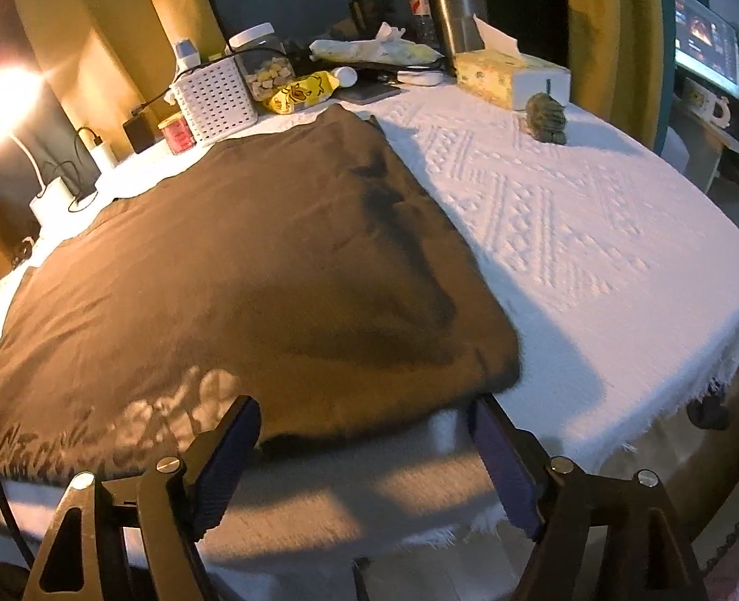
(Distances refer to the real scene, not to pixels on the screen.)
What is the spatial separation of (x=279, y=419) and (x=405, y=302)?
2.93 inches

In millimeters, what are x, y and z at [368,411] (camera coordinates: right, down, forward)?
(0, 42, 121)

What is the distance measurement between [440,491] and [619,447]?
0.266 feet

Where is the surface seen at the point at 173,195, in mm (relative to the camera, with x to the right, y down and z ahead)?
(-211, -116, 298)

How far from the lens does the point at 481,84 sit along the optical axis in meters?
0.306

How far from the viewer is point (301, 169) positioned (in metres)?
0.244

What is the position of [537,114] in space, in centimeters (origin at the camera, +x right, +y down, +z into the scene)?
(14.6, -16.2, 22.6)

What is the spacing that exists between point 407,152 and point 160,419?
0.259 meters

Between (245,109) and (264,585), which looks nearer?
(264,585)

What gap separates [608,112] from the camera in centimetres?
39.8

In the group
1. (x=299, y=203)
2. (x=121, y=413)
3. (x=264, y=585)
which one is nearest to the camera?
(x=264, y=585)

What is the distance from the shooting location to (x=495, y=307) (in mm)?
137

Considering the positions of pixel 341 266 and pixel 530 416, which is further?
pixel 341 266

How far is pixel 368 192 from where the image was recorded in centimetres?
20.2

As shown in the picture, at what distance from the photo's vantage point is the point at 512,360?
12.1 centimetres

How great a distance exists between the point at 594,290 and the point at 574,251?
0.093ft

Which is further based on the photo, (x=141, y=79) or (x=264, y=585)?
(x=141, y=79)

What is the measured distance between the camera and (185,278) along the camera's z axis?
20.1cm

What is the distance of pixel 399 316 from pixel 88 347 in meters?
0.232

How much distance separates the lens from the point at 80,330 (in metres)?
0.196

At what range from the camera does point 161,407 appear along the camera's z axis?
0.457ft

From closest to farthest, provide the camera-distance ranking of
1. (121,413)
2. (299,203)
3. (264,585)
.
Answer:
1. (264,585)
2. (121,413)
3. (299,203)

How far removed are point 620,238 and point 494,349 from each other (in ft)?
0.406
